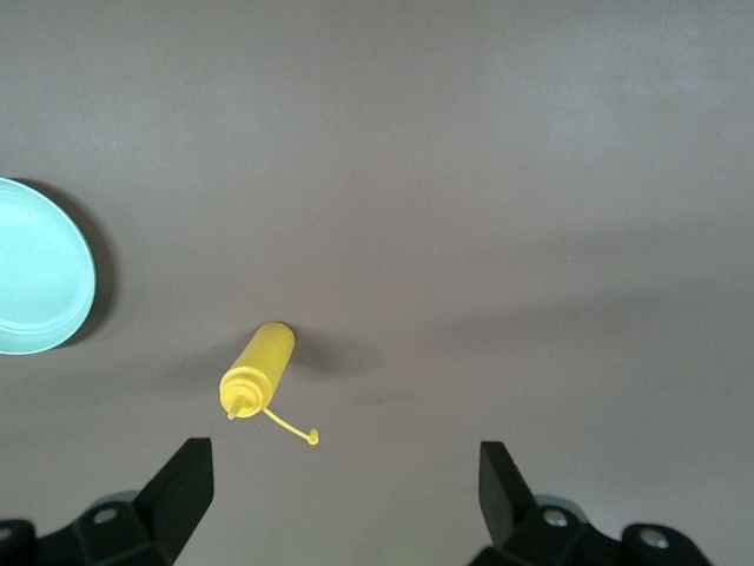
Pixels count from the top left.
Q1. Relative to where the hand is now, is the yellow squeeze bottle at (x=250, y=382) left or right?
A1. From what I can see, left.

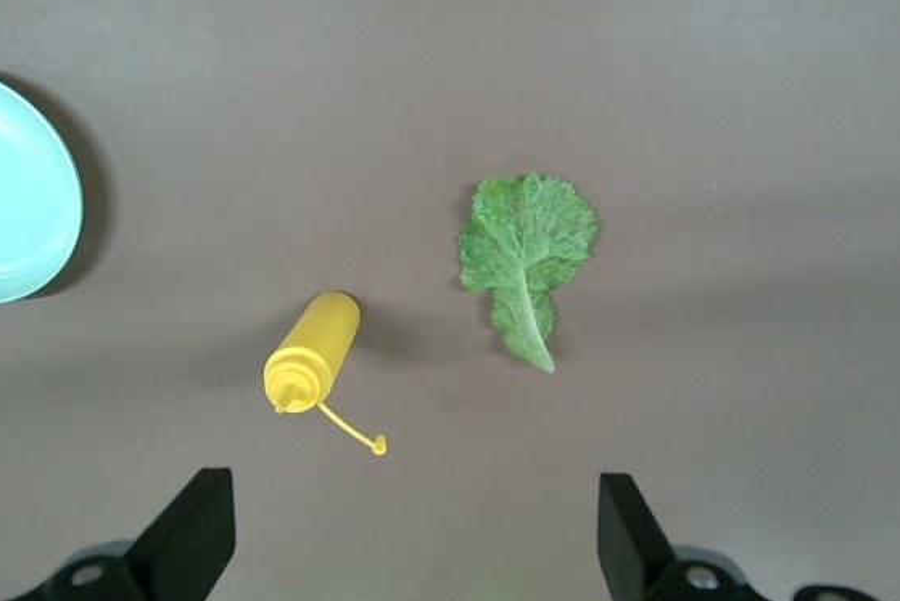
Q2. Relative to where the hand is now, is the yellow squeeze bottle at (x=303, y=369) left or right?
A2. From what I can see, left.

